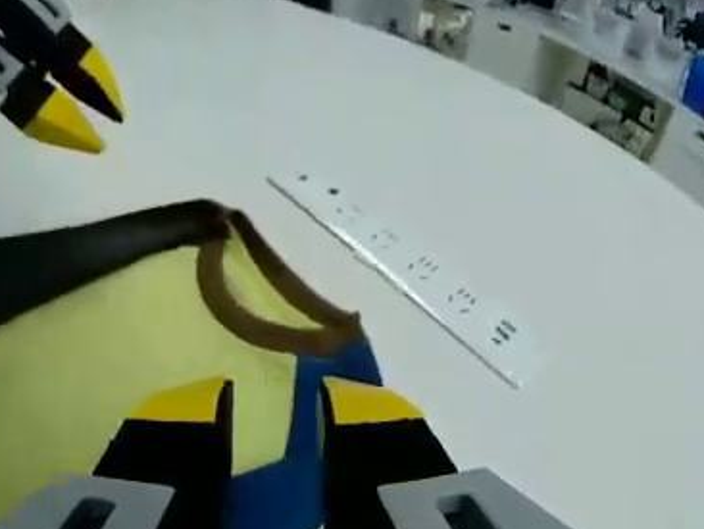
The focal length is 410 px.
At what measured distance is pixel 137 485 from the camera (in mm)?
62

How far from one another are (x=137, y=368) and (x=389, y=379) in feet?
0.52

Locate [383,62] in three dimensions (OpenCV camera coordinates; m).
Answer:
(0.071, -0.373, 0.698)

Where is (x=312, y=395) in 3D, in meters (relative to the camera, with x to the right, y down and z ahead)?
(-0.021, 0.077, 0.231)

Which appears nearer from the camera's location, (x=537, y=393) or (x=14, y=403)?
(x=14, y=403)

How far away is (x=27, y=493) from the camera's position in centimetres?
14.3

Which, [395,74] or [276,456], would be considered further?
[395,74]

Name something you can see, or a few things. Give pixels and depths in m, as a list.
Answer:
- blue sleeve [266,510]: 0.171 m

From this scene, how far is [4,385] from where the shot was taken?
179 millimetres

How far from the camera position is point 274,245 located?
0.32 m

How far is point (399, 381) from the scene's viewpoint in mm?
257

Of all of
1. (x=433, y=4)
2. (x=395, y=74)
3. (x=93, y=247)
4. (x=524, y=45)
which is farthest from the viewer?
(x=433, y=4)

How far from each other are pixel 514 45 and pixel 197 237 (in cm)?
206.7

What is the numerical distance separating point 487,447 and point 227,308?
19.4cm

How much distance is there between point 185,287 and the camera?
0.884ft

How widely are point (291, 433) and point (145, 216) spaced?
0.651 feet

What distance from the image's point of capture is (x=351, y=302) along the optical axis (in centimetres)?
29.7

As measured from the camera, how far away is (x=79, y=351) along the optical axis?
21.5 cm
